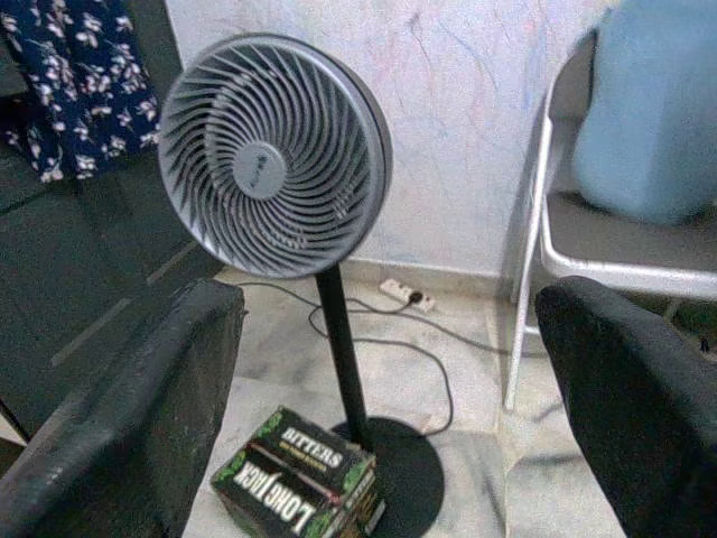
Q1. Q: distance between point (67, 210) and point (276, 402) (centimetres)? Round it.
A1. 62 centimetres

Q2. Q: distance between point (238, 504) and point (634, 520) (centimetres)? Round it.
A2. 76 centimetres

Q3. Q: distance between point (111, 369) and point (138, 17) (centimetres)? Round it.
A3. 129 centimetres

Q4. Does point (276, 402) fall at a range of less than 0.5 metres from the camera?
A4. no

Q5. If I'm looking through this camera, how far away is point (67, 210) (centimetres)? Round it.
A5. 96 centimetres

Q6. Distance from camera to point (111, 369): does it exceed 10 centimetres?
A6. no

